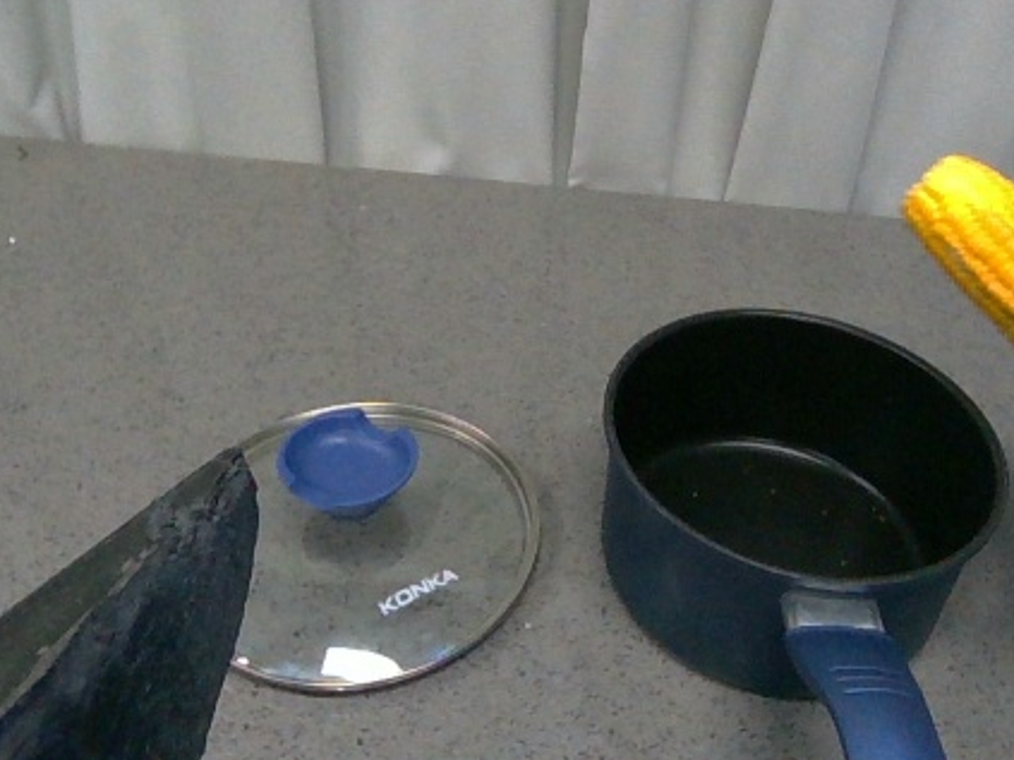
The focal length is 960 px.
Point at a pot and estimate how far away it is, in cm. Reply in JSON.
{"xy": [809, 485], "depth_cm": 48.2}
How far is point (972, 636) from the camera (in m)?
0.420
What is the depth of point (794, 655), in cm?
32.3
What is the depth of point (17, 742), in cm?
6.3
